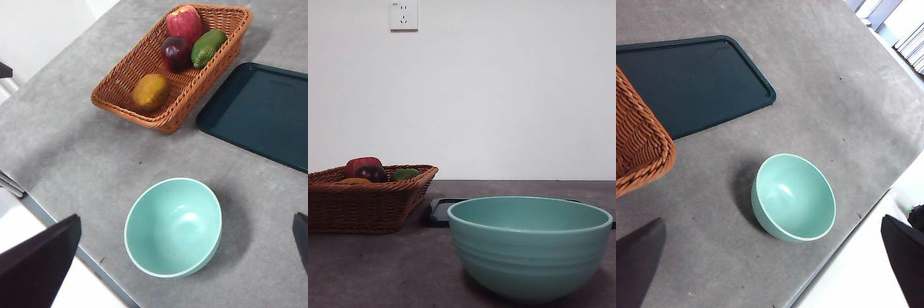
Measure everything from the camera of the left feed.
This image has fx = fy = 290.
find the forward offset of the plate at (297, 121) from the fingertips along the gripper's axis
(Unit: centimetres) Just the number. 30.4
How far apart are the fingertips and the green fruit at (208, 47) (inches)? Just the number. 17.0
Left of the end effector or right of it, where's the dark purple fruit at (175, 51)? left
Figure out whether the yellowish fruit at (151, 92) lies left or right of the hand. left
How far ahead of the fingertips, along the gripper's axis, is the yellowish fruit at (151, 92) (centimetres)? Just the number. 38.9
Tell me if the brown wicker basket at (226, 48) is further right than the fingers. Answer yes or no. yes
